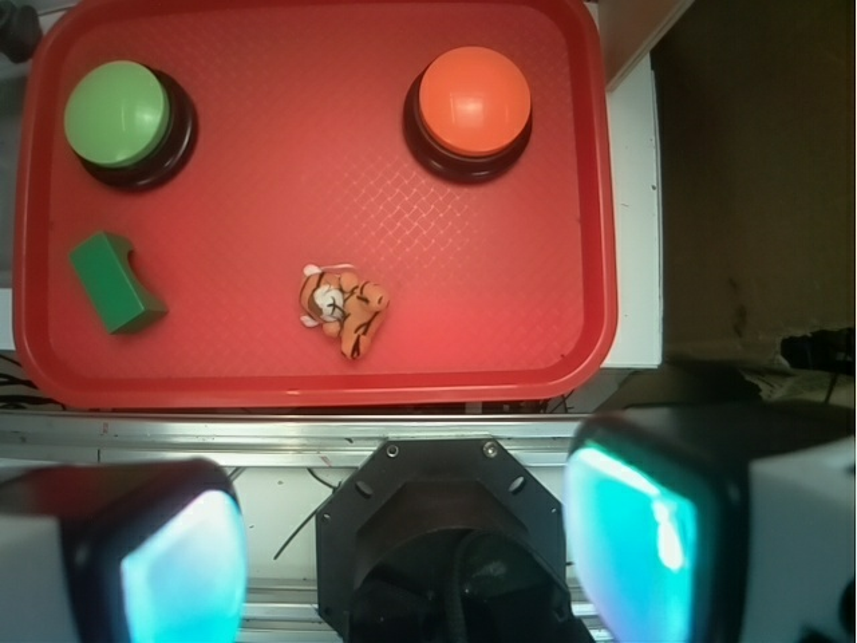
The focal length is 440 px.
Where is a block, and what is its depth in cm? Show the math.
Location: (118, 281)
Edges: (91, 238), (140, 328)
Apparent size = √((140 - 91)² + (328 - 238)²) = 102 px
True size ≈ 6.4 cm
Depth = focal length × true size / apparent size = 440 × 6.4 / 102 = 27.6 cm
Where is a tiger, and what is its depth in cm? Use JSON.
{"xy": [344, 311], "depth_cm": 26.7}
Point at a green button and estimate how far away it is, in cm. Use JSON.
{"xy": [118, 114], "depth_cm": 26.1}
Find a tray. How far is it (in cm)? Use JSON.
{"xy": [320, 382], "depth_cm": 28.8}
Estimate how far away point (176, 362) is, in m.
0.291
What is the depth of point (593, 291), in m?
0.292
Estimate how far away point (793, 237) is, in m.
0.247
